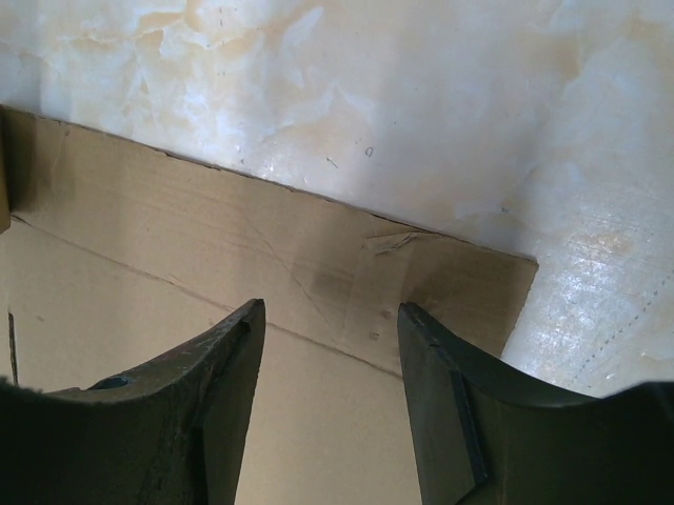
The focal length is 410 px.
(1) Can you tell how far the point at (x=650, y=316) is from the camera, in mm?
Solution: It's about 127 mm away.
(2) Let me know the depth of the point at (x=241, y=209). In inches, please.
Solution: It's about 6.6 in away.
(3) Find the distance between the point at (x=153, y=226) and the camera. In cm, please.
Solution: The depth is 18.7 cm.
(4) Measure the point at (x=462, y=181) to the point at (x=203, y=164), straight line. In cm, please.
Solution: It comes to 10.2 cm.
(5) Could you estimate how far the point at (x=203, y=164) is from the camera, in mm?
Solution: About 169 mm.
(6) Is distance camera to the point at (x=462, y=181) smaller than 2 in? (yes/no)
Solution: no
